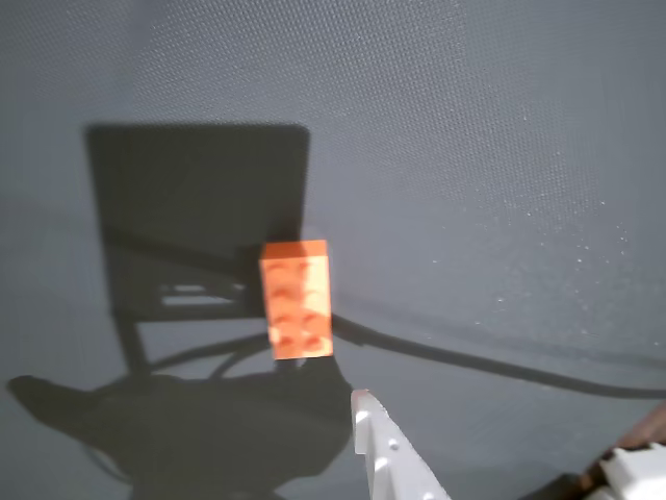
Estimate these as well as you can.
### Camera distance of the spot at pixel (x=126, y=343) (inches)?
5.1

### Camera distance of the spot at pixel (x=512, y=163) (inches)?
4.1

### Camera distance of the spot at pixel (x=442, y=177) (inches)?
4.2

